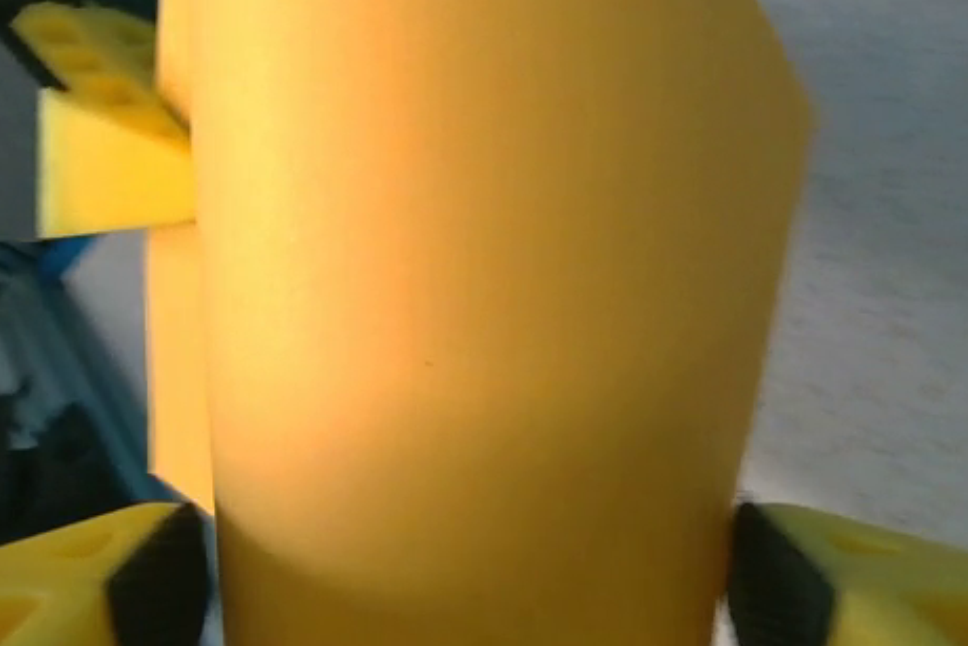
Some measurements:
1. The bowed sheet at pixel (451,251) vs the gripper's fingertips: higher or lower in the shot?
In the shot, the bowed sheet at pixel (451,251) appears higher than the gripper's fingertips.
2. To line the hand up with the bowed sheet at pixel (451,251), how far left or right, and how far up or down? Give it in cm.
Go 0.2 centimeters to the left and 3.9 centimeters up.
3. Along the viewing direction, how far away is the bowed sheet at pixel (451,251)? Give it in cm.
The camera is 7.3 centimeters from the bowed sheet at pixel (451,251).
